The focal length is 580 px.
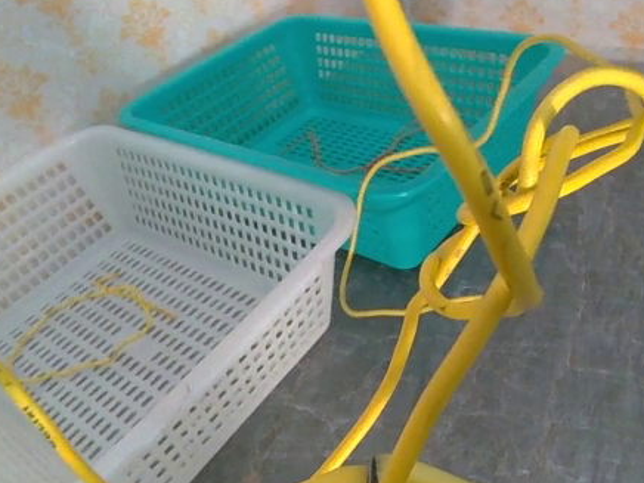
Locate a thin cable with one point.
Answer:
(340, 172)

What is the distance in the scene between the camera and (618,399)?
13.44 inches

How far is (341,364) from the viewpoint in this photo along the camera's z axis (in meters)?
0.42

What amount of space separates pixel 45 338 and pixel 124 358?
0.09 meters

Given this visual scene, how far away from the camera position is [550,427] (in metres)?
0.34

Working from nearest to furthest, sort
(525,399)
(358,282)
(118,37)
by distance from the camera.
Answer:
(525,399), (358,282), (118,37)

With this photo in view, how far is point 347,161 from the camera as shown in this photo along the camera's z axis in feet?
2.02

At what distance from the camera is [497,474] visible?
1.069ft

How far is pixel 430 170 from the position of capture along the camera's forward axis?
15.08 inches

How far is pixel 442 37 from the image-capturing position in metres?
0.57

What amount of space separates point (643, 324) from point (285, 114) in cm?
46.8

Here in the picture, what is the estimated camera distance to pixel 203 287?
0.51m

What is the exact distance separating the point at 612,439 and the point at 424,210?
19.2 cm

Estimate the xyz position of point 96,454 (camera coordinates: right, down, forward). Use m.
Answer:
(-0.154, 0.147, 0.405)

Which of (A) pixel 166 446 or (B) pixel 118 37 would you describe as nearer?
(A) pixel 166 446

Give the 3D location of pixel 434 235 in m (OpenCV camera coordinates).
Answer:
(0.091, -0.005, 0.460)

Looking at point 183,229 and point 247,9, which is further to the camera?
point 247,9

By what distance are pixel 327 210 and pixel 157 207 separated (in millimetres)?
224

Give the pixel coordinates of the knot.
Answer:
(499,288)
